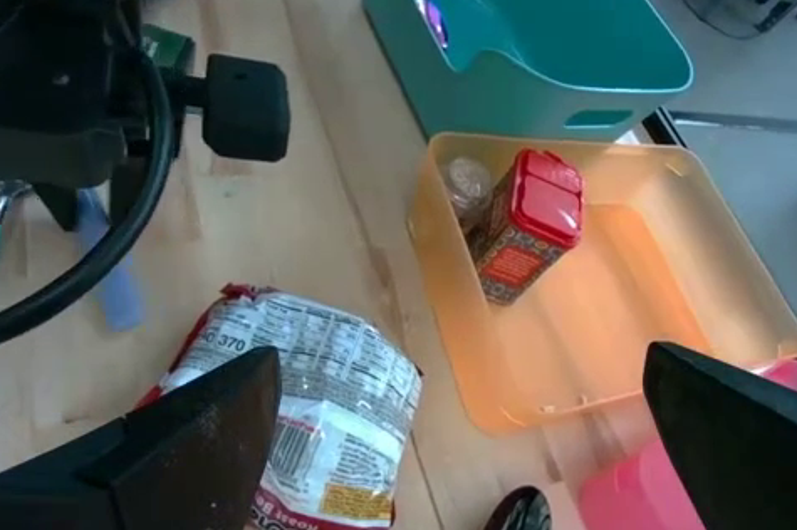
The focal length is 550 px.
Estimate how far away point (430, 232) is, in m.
0.347
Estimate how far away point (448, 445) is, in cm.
31.8
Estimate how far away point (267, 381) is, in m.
0.098
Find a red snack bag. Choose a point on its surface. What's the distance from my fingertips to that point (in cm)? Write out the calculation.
Where the fingertips would meet: pixel (479, 374), depth ≈ 10.9 cm
Red snack bag: pixel (302, 428), depth ≈ 25.0 cm
Forward = object depth − fingertip depth = 25.0 − 10.9 = 14.1 cm
Right of the fingertips ≈ -6.7 cm
Down from the fingertips ≈ 4.9 cm
Distance = √(forward² + right² + down²) = √(14.1² + (-6.7)² + 4.9²) = 16.4 cm
